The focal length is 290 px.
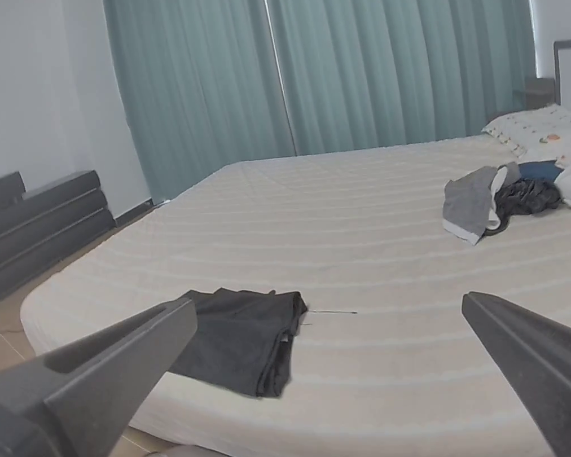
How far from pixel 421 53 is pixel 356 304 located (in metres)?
1.639

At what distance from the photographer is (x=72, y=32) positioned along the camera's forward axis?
6.011ft

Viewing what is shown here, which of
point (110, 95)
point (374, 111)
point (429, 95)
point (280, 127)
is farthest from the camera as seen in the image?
point (110, 95)

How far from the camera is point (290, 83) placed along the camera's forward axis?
1847mm

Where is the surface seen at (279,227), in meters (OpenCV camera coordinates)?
(-0.021, -0.004, 0.951)

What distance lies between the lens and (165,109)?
231.6 cm

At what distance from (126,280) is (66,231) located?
6.005 feet

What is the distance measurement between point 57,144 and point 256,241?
2.562 meters

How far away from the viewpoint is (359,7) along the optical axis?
4.680 ft

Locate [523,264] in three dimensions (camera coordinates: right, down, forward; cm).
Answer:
(48.5, 10.1, 49.9)

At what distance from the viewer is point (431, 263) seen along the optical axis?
608 millimetres

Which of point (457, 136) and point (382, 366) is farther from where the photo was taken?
point (457, 136)

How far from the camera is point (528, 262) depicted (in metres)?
0.497

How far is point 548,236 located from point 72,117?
3110mm

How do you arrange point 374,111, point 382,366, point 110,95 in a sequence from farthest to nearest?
point 110,95 → point 374,111 → point 382,366

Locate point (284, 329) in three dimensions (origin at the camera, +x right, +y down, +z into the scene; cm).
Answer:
(-0.3, 18.9, 55.3)

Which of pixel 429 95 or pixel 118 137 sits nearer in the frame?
pixel 429 95

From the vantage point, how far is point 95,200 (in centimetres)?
236.4

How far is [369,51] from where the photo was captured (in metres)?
1.557

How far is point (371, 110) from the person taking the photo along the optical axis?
1.755m

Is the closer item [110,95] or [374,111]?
[374,111]

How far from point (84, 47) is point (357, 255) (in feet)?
9.182

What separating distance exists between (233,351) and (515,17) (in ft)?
6.985
